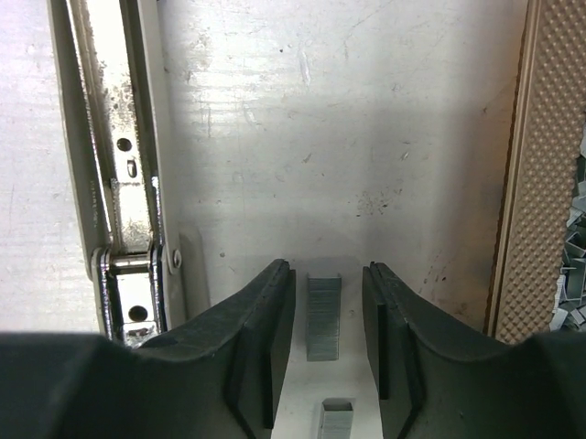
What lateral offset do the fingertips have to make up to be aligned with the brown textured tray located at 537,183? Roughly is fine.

6 centimeters right.

